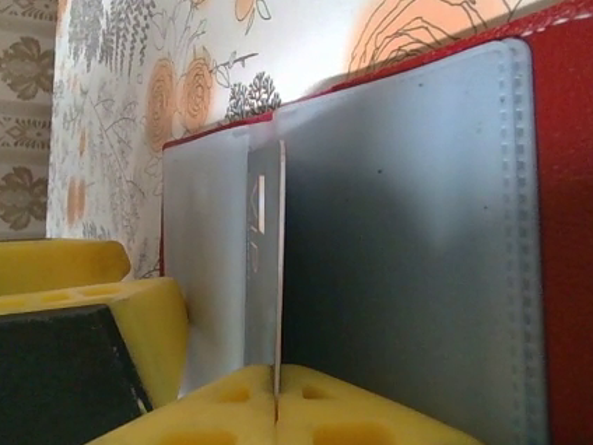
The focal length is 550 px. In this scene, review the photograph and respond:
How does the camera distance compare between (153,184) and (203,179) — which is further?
(153,184)

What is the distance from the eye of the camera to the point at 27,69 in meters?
0.570

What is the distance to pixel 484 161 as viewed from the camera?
0.246 ft

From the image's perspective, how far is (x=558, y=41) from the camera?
0.066 m

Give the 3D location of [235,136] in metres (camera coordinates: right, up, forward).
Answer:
(-0.016, 0.022, 0.138)

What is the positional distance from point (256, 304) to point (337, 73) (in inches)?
2.07

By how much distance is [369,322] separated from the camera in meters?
0.097

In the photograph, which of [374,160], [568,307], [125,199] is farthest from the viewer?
[125,199]

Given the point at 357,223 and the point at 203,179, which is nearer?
the point at 357,223

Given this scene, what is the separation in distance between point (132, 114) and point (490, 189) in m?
0.216

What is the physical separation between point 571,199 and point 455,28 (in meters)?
0.036

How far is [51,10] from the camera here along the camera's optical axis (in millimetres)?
575

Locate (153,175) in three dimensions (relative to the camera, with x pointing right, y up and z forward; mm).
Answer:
(-60, 20, 225)

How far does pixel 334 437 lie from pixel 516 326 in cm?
2.7

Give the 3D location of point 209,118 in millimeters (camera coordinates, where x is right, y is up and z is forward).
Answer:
(-28, 34, 174)

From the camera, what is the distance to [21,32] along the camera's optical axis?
1.846ft

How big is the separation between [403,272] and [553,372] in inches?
1.07

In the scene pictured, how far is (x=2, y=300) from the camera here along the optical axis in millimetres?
127

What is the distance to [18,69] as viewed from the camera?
0.566 metres

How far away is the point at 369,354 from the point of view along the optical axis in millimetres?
97

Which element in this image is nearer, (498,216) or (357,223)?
(498,216)

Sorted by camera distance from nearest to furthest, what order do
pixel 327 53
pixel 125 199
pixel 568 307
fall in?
pixel 568 307, pixel 327 53, pixel 125 199

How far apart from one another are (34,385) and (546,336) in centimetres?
9.8
